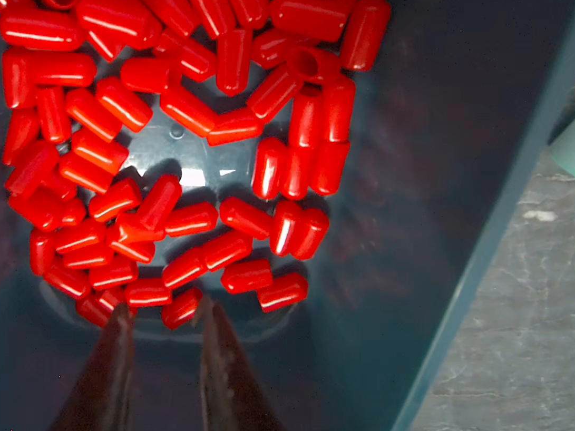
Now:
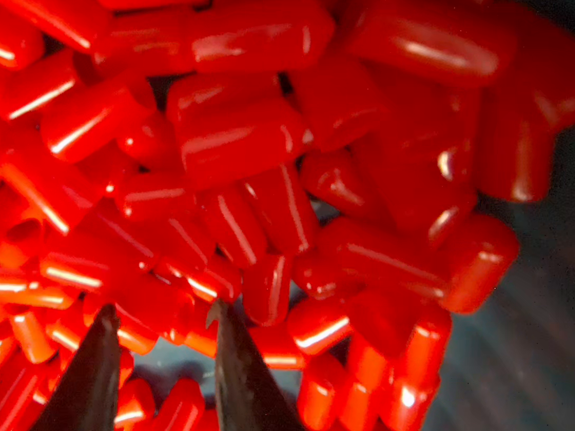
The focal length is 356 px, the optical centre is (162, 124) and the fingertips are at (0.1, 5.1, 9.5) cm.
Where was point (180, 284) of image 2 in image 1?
[173, 56]
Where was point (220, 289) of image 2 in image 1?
[201, 66]
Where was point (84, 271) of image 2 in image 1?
[109, 26]
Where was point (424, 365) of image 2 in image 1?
[338, 122]
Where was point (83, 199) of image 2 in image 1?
out of view
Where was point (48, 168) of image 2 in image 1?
out of view
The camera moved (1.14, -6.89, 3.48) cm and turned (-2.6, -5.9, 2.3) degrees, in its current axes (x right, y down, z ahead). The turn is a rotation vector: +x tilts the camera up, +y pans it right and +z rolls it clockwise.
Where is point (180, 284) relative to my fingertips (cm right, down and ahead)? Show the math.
Match in image 1: (173, 56)
Lens distortion: small
Without the rotation = (173, 56) rotated by (2.6, 5.9, -2.3) degrees = (207, 37)
Shift in y = 37 - 284 = -247 px
Pixels from centre = 37 - 124 = -87 px
Depth = (focal length × move down - pixels from centre × move ahead) / shift = (356 × (-6.89) - (-87) × 3.48) / (-247) = (-2452.84 - (-302.76)) / (-247) = -2150.08 / (-247) = 8.7 cm
Right of the camera ≈ 0.4 cm
Down from the camera ≈ 3.6 cm
From the fingertips = (right, down, depth) - fingertips = (0.4, 3.6, 8.7) - (0.1, 5.1, 9.5) = (0.3, -1.5, -0.8) cm
Between the fingers? maybe
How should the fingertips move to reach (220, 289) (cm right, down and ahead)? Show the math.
Match in image 1: (201, 66)
Lens distortion: small
Without the rotation = (201, 66) rotated by (2.6, 5.9, -2.3) degrees = (236, 46)
Shift in y = 46 - 289 = -243 px
Pixels from centre = 46 - 124 = -78 px
Depth = (focal length × move down - pixels from centre × move ahead) / shift = (356 × (-6.89) - (-78) × 3.48) / (-243) = (-2452.84 - (-271.44)) / (-243) = -2181.4 / (-243) = 9.0 cm
Right of the camera ≈ 1.5 cm
Down from the camera ≈ 3.9 cm
From the fingertips = (right, down, depth) - fingertips = (1.5, 3.9, 9.0) - (0.1, 5.1, 9.5) = (1.4, -1.2, -0.5) cm
Between the fingers? maybe
